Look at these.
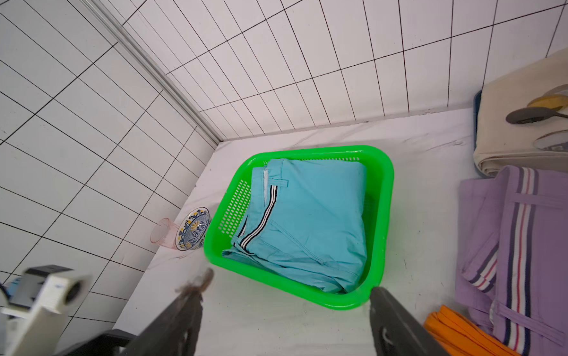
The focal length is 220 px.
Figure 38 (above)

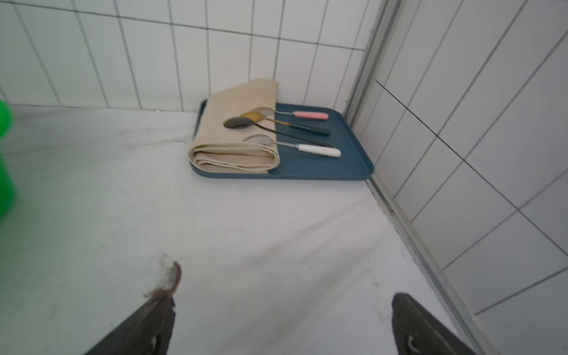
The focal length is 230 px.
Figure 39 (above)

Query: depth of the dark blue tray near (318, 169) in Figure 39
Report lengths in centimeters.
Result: 39.5
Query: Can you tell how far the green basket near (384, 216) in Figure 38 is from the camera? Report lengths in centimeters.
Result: 31.8
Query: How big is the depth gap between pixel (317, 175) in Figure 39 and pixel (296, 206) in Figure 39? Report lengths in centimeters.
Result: 5.4
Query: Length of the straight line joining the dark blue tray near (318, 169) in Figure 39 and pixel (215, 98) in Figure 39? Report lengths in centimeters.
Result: 25.0
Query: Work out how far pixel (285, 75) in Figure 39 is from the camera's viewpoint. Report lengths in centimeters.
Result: 47.3
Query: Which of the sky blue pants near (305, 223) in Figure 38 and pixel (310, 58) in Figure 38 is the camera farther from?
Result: pixel (310, 58) in Figure 38
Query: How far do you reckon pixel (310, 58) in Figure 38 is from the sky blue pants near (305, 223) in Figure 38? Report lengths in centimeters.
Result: 36.9
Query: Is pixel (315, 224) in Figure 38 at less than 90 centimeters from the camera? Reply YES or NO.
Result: YES
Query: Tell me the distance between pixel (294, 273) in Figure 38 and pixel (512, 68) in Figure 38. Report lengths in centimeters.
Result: 53.2
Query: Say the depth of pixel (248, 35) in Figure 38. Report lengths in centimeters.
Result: 53.7
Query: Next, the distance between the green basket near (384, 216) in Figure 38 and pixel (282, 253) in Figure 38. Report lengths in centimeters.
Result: 18.8
